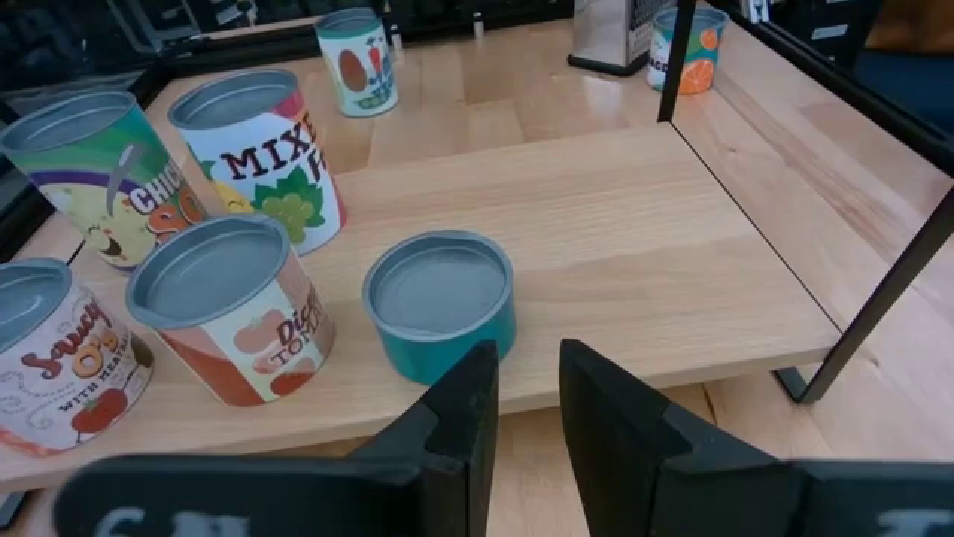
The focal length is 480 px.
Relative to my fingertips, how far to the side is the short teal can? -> Left 2.8 cm
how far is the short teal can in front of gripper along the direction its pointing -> 9.1 cm
